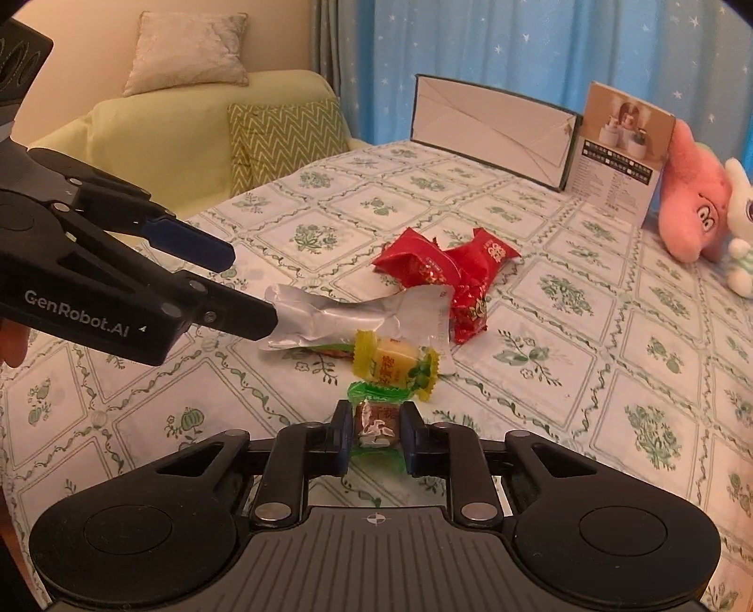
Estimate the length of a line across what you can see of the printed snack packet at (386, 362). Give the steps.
True span ≈ 4.4 cm
Edges: (354, 353), (437, 377)
Apparent span = √((437 − 354)² + (377 − 353)²) = 86 px
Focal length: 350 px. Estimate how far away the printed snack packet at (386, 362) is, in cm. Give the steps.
Distance from the camera = focal length × true span ÷ apparent span = 350 × 4.4 ÷ 86 = 17.9 cm
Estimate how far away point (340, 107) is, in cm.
124.4
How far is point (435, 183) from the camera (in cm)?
40.2
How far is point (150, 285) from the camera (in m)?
0.095
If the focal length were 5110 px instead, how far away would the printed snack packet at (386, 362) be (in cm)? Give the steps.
Distance from the camera = focal length × true span ÷ apparent span = 5110 × 4.4 ÷ 86 = 261.4 cm
